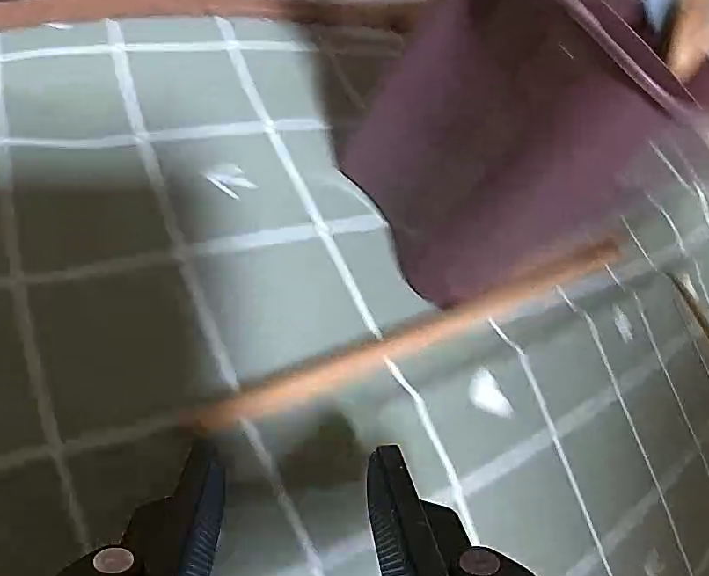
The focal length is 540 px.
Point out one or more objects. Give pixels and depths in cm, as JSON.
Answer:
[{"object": "bin", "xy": [520, 144], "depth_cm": 13.5}]

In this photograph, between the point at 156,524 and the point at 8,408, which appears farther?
the point at 8,408

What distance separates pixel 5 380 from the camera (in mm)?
110

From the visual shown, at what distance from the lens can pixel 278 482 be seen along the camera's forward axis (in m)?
0.13

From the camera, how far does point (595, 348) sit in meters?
0.21

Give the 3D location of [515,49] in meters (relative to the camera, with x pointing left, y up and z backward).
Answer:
(-0.043, 0.061, -0.127)

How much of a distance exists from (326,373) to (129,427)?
0.189 ft

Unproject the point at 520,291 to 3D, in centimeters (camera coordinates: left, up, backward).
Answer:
(-6.5, -0.1, -20.5)

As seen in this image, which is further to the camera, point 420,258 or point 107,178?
point 420,258

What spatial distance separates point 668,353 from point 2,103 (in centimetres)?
30.7

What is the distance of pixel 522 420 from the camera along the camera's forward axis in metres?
0.17

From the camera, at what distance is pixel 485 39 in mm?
133

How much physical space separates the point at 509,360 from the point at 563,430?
3.3 centimetres

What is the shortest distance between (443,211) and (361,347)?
0.160 ft

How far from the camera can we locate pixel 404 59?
160 mm

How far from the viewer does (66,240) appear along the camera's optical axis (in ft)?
0.45

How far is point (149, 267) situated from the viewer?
14.7 cm

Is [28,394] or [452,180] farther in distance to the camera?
[452,180]
